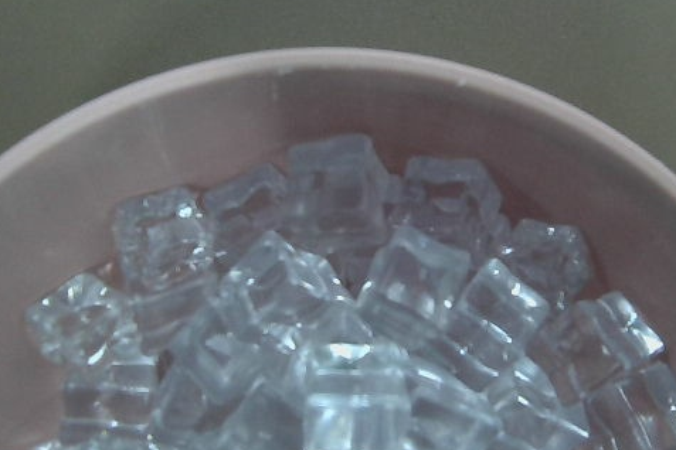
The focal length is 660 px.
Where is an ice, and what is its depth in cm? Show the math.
Pixel: (81, 323)
Edge pixels: (68, 280), (94, 366)
Span in the image = √((94 - 68)² + (366 - 280)²) = 90 px
Real span ≈ 2.3 cm
Distance = focal length · real span / span in the image = 660 · 2.3 / 90 = 16.9 cm
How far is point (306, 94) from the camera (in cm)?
13.1
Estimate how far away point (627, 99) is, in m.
0.22
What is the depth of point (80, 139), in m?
0.12
